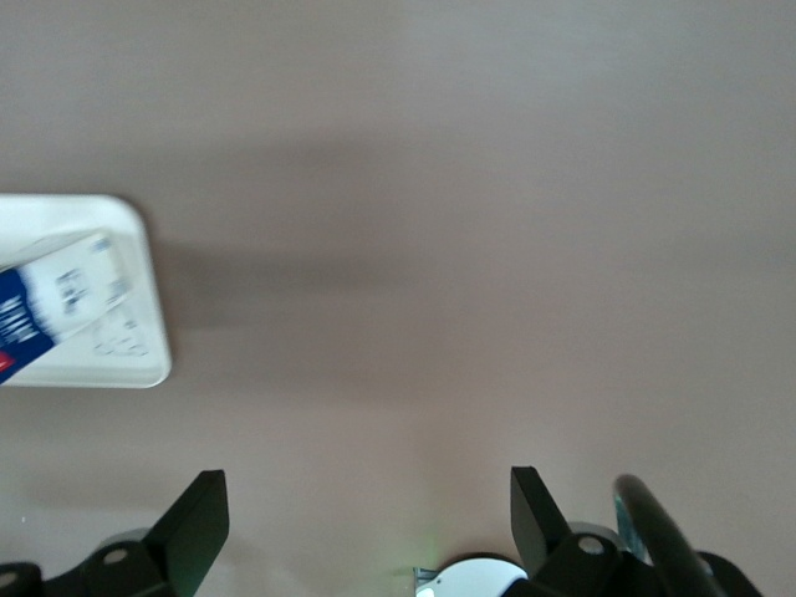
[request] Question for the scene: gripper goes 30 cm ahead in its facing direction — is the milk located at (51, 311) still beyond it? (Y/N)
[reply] N
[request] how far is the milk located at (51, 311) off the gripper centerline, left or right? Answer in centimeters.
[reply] Left by 28.8 cm
